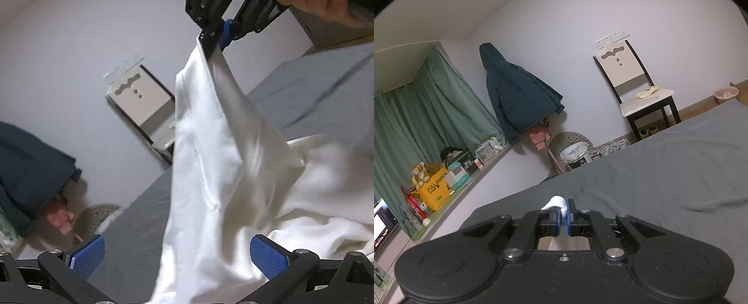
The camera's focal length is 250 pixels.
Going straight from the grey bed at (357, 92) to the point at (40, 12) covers 211 centimeters.
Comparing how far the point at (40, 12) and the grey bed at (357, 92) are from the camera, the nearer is the grey bed at (357, 92).
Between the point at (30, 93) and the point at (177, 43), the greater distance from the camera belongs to the point at (177, 43).
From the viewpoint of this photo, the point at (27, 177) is 123 centimeters away.
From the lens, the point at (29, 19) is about 148 centimeters away.
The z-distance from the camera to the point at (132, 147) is 182 centimeters.
